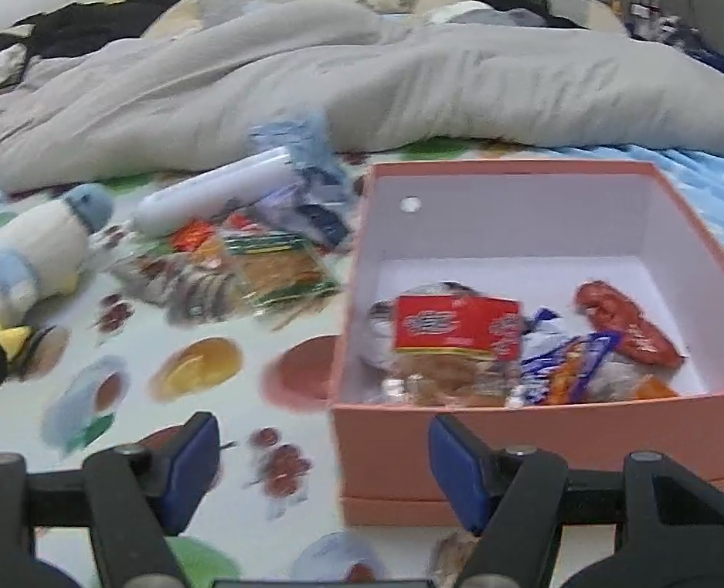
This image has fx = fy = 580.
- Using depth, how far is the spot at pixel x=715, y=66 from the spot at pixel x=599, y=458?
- Approximately 1.907 m.
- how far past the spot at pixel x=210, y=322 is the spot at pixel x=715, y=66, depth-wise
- 1.028 m more distance.
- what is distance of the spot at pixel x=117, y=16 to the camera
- It's 1.460 m away.
